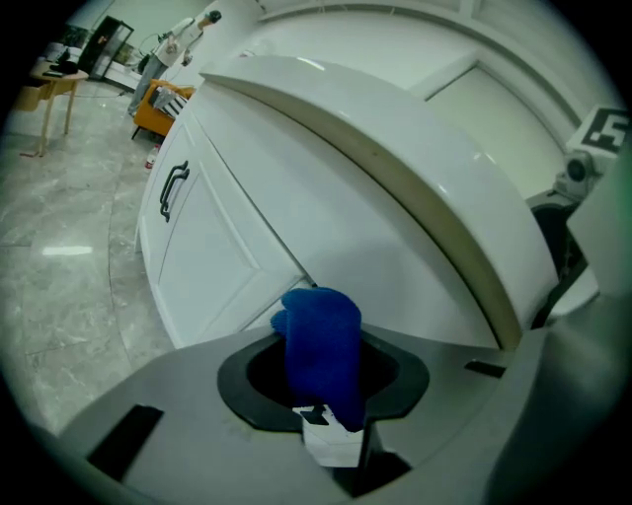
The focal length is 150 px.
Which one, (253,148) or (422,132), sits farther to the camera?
(253,148)

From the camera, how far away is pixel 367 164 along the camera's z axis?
0.299 feet

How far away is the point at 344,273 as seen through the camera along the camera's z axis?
4.50 inches

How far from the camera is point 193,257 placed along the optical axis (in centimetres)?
18.8

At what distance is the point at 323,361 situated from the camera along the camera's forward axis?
0.229 ft

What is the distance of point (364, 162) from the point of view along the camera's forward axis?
0.092 m

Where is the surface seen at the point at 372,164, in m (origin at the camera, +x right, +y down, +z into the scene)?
(0.035, -0.057, 0.086)

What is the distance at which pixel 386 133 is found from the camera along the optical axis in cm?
6.3

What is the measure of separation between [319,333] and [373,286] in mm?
58

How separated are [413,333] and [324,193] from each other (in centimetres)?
13.3

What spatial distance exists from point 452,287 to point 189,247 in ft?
1.055

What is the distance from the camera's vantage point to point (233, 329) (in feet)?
0.536

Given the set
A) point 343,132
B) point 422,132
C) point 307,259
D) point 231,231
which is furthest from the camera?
point 231,231

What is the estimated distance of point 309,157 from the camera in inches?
4.62

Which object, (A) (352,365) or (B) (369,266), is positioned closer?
(A) (352,365)

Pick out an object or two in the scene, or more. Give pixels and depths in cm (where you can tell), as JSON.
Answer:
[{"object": "door", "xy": [212, 257], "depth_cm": 16.9}, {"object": "dark handle", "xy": [170, 187]}, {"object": "cloth", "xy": [321, 334], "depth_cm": 6.9}]

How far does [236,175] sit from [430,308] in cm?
22.7

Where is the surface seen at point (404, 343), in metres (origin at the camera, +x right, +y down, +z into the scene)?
(0.046, 0.049, 0.067)
